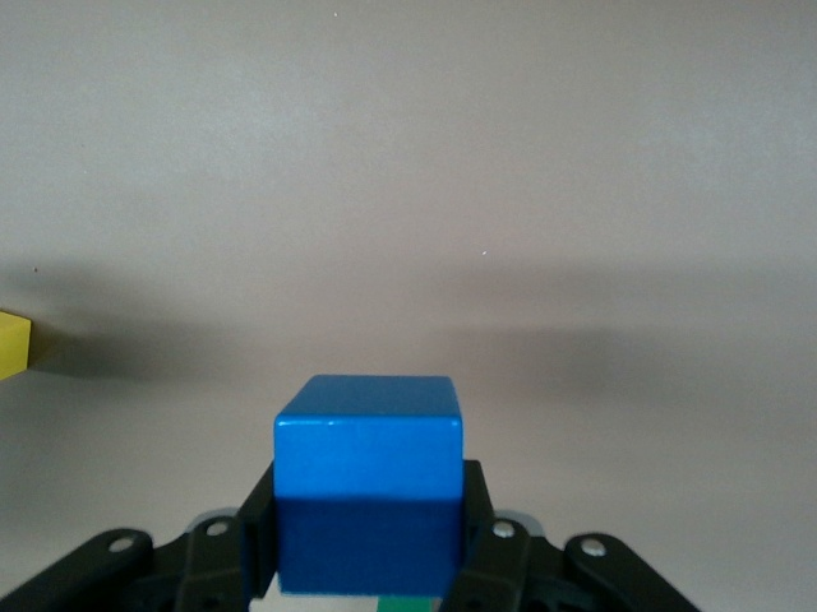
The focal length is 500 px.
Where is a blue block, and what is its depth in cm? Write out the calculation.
Location: (369, 485)
Opposite edges: (273, 485), (462, 487)
Size in the image = √((462 - 273)² + (487 - 485)²) = 189 px
Actual size ≈ 5.1 cm
Distance from the camera = focal length · actual size / size in the image = 500 · 5.1 / 189 = 13.5 cm
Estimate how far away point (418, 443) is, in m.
0.130
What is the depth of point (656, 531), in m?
0.450
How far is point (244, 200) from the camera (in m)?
0.405
